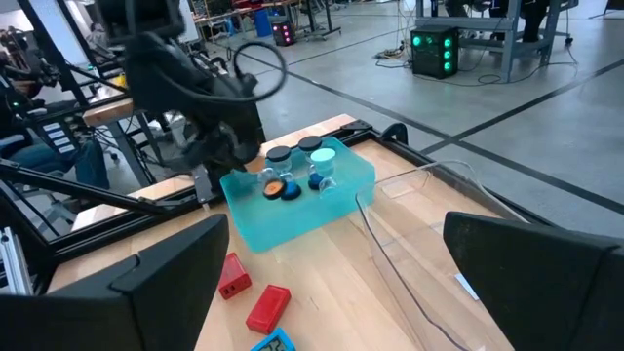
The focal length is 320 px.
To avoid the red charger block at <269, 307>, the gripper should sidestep right.
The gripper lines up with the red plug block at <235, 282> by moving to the left.
